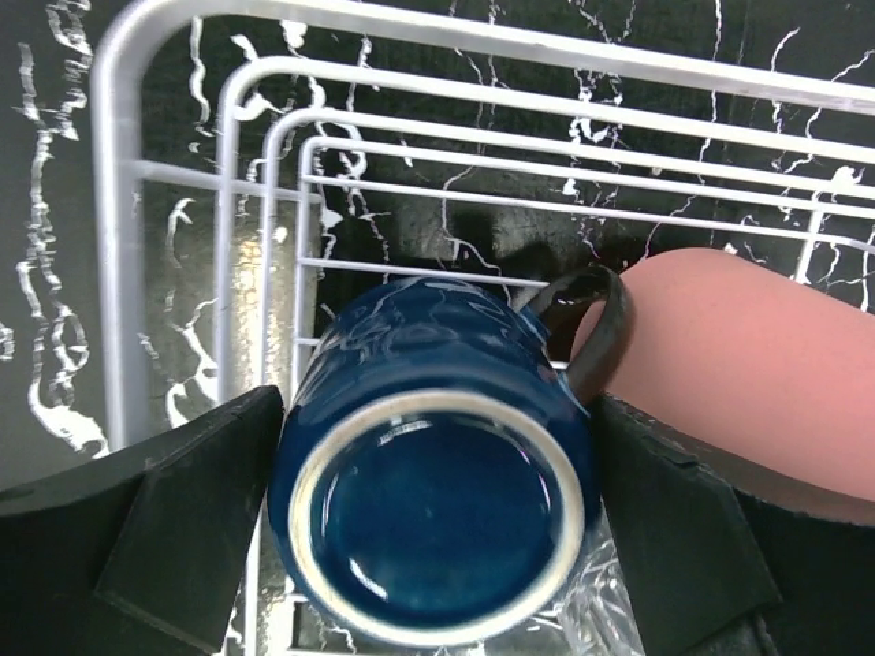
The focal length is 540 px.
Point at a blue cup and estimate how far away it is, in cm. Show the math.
Pixel: (432, 495)
Opposite edges: (285, 424), (592, 469)
Size in the image = sqrt((592 - 285)^2 + (469 - 424)^2) = 310 px
Real size ≈ 7.2 cm
Depth = focal length * real size / size in the image = 540 * 7.2 / 310 = 12.5 cm
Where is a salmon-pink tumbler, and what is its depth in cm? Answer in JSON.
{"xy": [743, 358], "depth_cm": 12.9}
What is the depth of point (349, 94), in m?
0.201
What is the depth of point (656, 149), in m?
0.214
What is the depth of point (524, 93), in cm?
20.5
